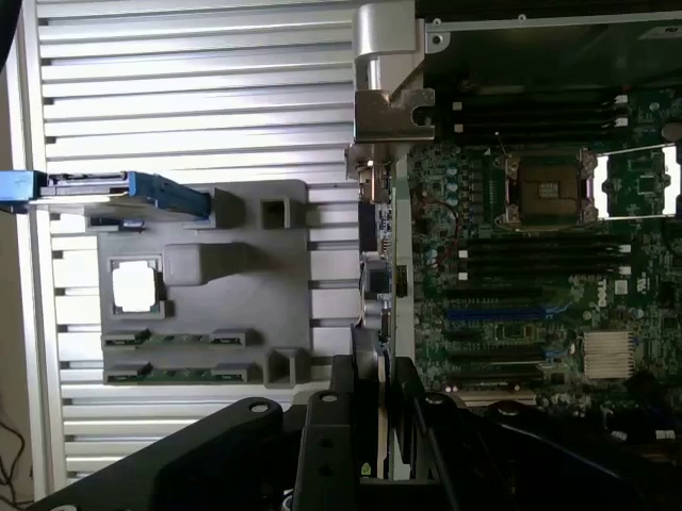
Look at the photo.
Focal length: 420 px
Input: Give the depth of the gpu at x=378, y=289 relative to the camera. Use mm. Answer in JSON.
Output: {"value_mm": 149}
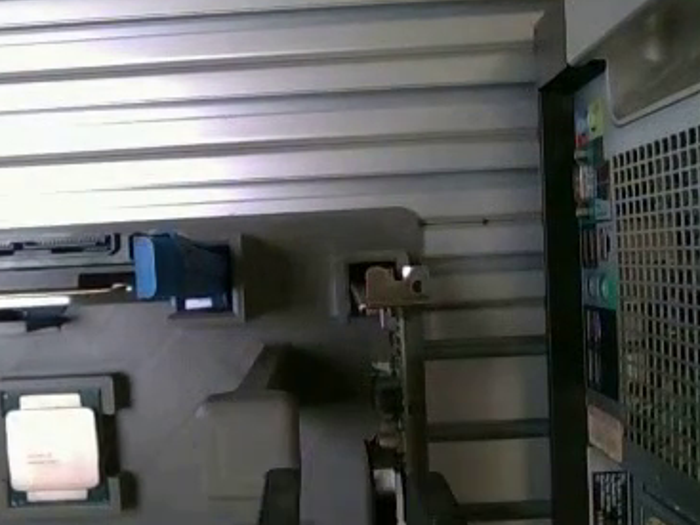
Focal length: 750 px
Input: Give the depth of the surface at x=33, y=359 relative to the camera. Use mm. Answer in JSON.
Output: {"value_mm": 346}
